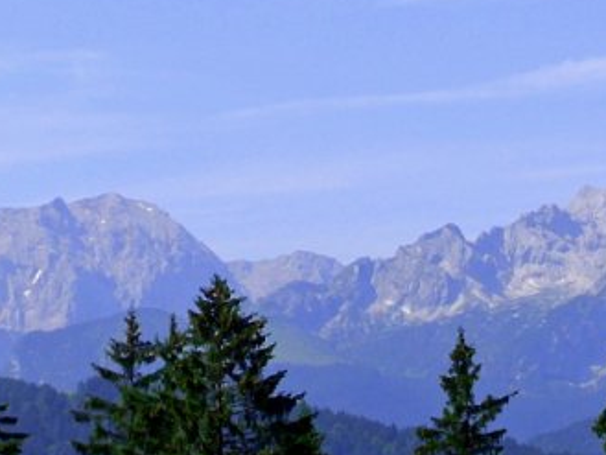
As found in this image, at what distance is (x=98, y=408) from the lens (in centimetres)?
5917

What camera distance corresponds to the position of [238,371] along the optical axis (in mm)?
49727

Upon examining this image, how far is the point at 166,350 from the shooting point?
1980 inches

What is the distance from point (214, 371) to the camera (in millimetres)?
48944

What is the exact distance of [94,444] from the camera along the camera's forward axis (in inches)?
2383

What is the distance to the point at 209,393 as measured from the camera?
4894 cm

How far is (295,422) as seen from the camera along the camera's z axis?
51.1 m

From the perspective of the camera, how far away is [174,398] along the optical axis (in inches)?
1908

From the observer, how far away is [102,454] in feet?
197
